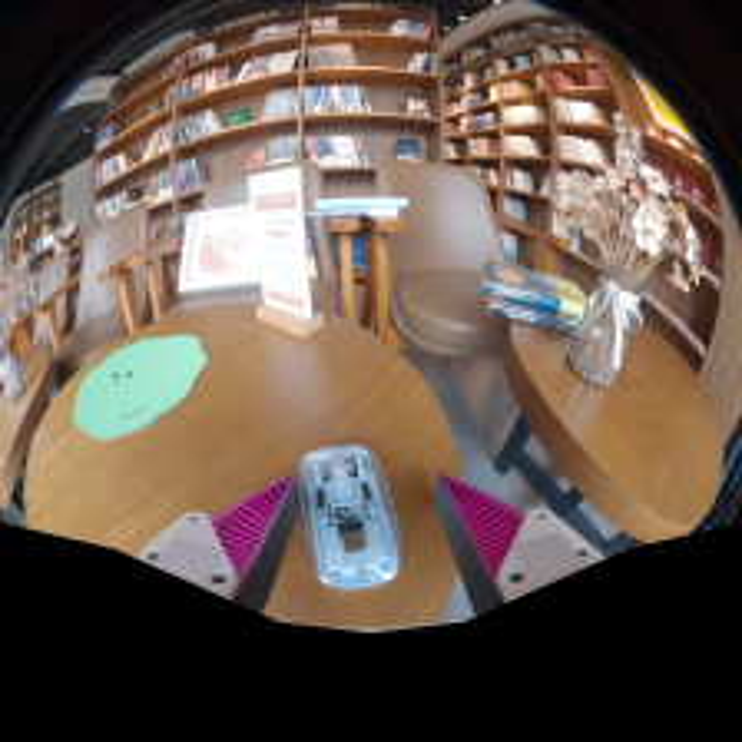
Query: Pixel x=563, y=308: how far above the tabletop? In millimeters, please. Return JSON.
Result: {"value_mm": 33}
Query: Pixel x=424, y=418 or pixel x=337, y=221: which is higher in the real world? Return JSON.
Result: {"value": "pixel x=337, y=221"}
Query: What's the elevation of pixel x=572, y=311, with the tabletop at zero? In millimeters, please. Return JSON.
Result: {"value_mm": 32}
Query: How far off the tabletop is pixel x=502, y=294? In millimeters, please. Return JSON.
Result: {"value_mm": 33}
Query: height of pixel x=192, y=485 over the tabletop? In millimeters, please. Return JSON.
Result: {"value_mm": 0}
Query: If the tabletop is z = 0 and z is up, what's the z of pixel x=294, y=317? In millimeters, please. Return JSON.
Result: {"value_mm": 17}
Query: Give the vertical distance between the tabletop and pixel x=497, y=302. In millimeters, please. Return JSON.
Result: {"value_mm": 23}
